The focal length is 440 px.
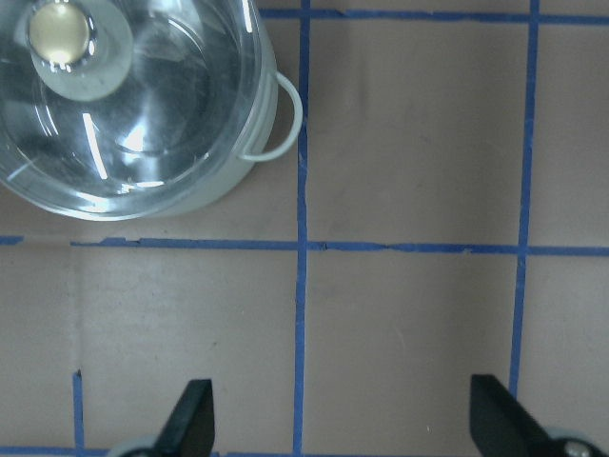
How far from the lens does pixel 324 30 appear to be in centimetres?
45.5

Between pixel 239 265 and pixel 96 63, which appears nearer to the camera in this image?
pixel 96 63

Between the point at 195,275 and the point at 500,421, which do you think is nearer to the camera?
the point at 500,421

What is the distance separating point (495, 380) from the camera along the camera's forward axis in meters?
0.139

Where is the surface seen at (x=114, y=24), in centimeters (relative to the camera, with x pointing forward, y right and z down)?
(29.1, -12.6, -13.5)

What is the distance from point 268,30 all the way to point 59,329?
39.2cm

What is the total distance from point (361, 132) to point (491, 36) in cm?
16.5

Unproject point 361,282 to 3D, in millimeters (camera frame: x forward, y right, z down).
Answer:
(479, 59, 58)

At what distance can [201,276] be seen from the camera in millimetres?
479

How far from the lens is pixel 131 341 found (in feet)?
1.592

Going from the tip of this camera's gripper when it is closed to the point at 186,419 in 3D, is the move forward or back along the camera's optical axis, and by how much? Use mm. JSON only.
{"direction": "back", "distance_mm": 40}

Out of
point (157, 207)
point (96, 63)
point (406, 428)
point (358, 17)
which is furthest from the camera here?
point (406, 428)

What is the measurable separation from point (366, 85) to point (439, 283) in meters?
0.224

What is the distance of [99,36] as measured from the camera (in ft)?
0.908

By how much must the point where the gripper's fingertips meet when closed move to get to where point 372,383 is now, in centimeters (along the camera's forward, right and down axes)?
(32.8, 6.1, 11.3)

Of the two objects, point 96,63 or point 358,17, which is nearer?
point 96,63

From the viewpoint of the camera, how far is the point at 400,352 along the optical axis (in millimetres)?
485

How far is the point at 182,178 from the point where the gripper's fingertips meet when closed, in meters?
0.231

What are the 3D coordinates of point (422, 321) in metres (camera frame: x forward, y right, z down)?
(0.482, 0.127, 0.101)

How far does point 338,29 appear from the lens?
1.491ft

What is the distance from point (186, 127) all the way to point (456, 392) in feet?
1.312

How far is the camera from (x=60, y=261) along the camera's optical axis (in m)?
0.477

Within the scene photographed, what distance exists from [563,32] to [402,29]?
16.7 centimetres

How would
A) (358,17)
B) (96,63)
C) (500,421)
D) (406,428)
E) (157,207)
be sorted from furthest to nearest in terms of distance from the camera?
1. (406,428)
2. (358,17)
3. (157,207)
4. (96,63)
5. (500,421)

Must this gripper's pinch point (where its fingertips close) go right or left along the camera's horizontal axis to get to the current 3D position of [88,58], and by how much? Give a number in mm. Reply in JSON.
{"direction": "left", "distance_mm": 147}

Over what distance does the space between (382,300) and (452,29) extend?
0.292 m

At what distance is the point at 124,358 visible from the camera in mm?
487
